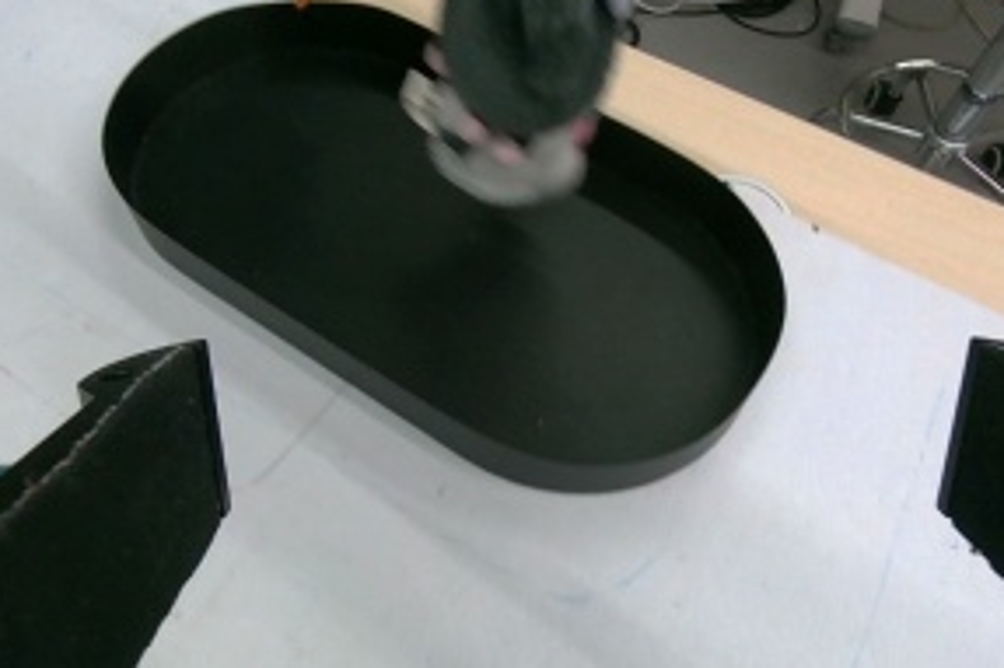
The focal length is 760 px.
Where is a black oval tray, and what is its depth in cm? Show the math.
Position in the image: (557, 330)
Opposite edges: (140, 60), (739, 401)
Size in the image = √((739 - 140)² + (401 - 60)²) = 689 px
Real size ≈ 29.5 cm
Distance from the camera = focal length · real size / size in the image = 760 · 29.5 / 689 = 32.5 cm
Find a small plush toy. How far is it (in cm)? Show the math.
Position in the image: (540, 1)
Opposite edges: (440, 27), (605, 74)
Size in the image = √((605 - 440)² + (74 - 27)²) = 172 px
Real size ≈ 5.4 cm
Distance from the camera = focal length · real size / size in the image = 760 · 5.4 / 172 = 23.9 cm
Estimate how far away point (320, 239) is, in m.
0.324
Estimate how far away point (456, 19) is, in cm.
23.6
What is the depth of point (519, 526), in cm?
26.4
